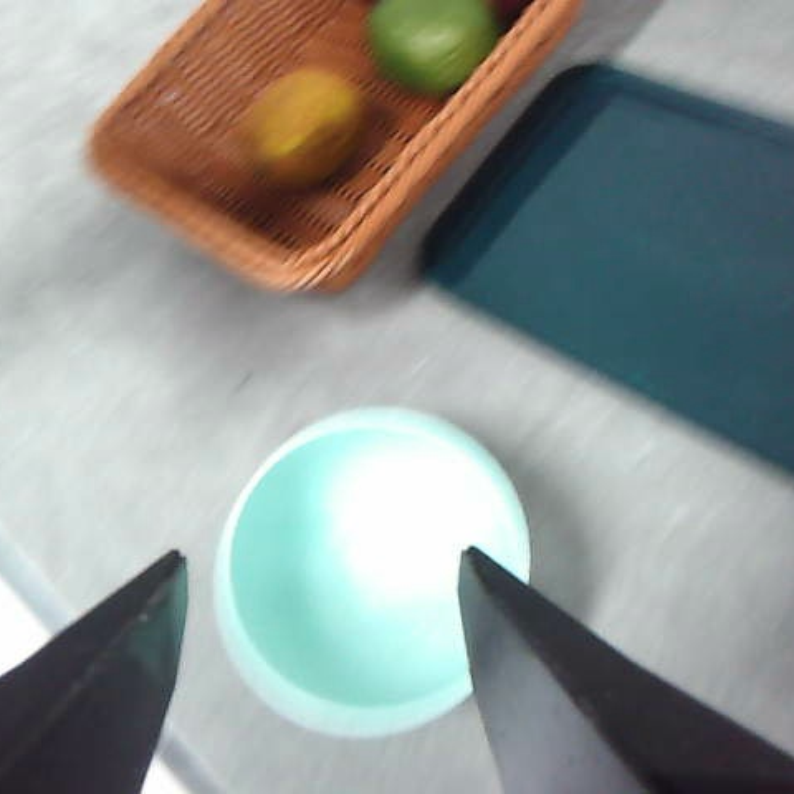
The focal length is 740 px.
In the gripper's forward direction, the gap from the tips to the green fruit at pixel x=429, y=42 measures 31.7 centimetres.
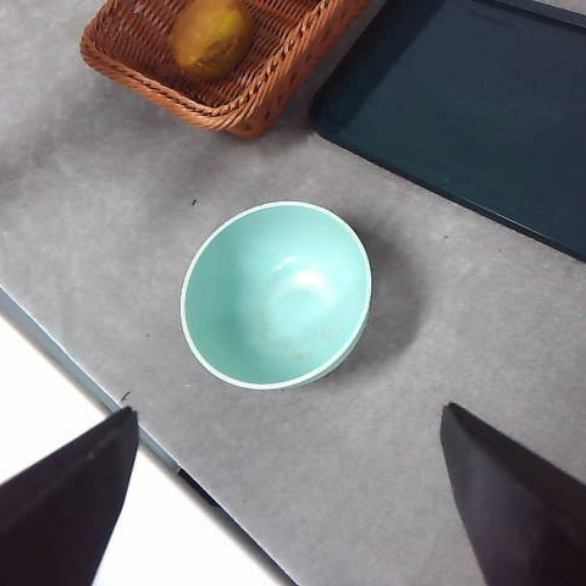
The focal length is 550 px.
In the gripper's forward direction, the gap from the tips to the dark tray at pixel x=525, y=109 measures 29.2 centimetres.
